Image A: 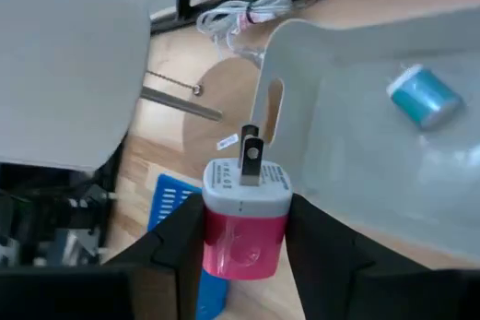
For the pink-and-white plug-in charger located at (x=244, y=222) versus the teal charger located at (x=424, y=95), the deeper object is the teal charger.
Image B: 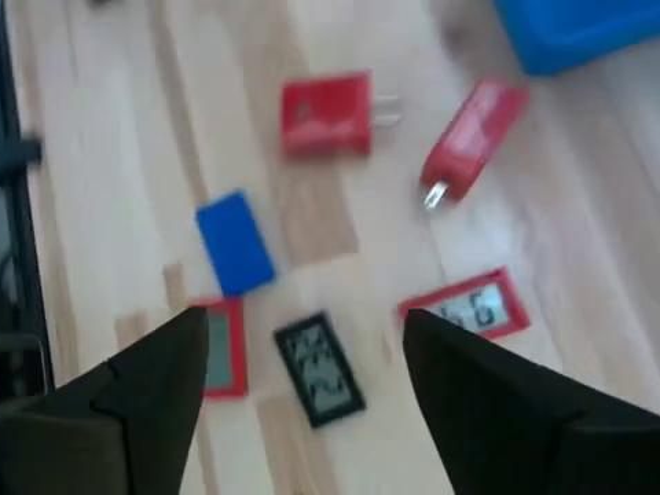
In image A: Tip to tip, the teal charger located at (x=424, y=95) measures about four centimetres.
